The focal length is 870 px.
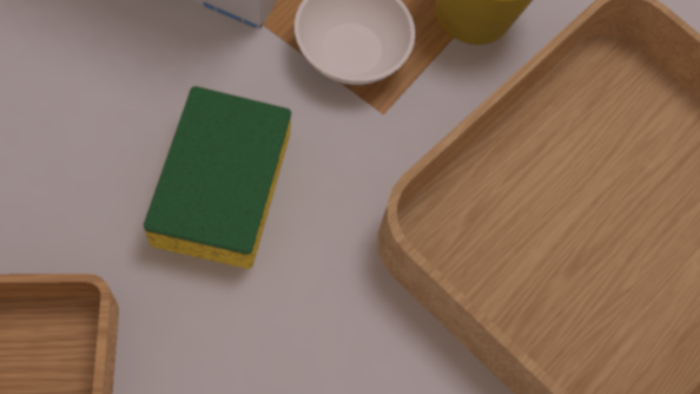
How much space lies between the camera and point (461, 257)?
2.036 ft

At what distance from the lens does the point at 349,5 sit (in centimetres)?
68.5

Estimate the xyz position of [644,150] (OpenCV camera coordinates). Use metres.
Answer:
(0.230, -0.036, 0.669)

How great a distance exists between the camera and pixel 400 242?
0.56m

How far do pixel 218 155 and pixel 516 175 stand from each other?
0.722 feet

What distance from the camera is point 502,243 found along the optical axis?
0.63 meters

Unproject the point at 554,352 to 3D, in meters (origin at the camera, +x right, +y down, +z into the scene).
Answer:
(0.142, 0.108, 0.599)

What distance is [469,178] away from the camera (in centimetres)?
64.6

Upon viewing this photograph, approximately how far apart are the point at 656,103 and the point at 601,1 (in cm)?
9.7

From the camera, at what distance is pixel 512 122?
668 millimetres

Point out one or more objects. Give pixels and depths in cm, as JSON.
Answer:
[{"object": "bowl", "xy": [354, 31], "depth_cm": 68.6}, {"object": "bin", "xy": [620, 229], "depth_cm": 64.0}, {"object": "sponge", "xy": [219, 177], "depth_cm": 59.3}]

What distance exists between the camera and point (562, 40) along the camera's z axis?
0.64 meters

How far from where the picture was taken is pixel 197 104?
2.012 feet
